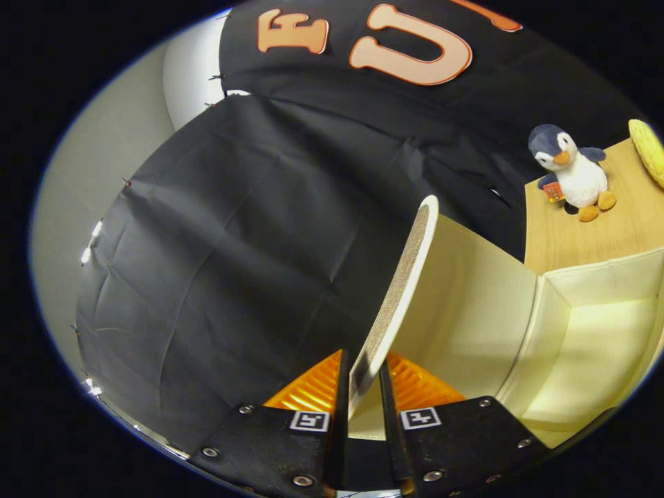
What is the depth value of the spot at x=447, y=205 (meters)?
0.726 m
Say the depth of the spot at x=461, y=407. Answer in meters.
0.056 m
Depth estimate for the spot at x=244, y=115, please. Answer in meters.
0.839 m
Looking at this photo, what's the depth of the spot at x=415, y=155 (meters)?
0.704 m
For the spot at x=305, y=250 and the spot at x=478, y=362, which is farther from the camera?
The spot at x=305, y=250
